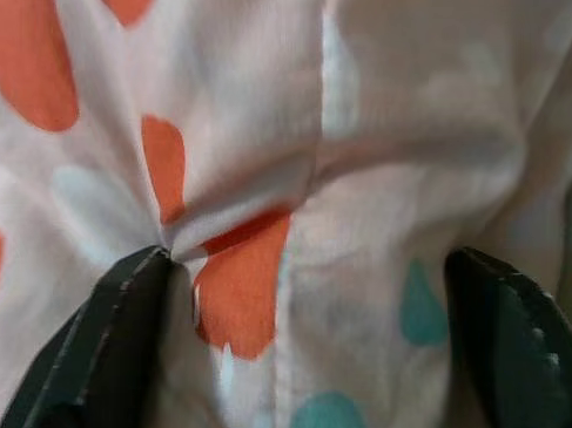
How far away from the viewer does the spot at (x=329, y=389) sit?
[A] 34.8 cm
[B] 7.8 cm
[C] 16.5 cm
B

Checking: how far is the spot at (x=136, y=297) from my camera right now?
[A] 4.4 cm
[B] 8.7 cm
B

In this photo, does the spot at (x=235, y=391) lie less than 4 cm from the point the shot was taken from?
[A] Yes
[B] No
B

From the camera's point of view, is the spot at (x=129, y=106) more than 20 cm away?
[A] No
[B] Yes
A

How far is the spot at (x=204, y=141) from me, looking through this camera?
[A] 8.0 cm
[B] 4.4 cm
A

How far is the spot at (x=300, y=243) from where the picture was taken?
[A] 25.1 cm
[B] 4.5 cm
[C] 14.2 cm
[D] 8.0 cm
D

